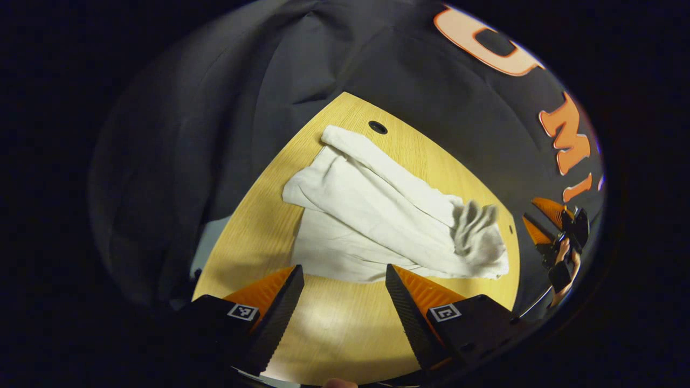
Along the camera's viewing axis, point column 298, row 186 is 21.9 centimetres out.
Checking point column 295, row 109 against point column 461, row 297, the farther from the camera turns out to be point column 295, row 109.
Measured from the camera, the farther of point column 363, row 222 and point column 295, row 74 is point column 295, row 74.
Measured from the camera, point column 402, row 132 is 45.4 centimetres away.
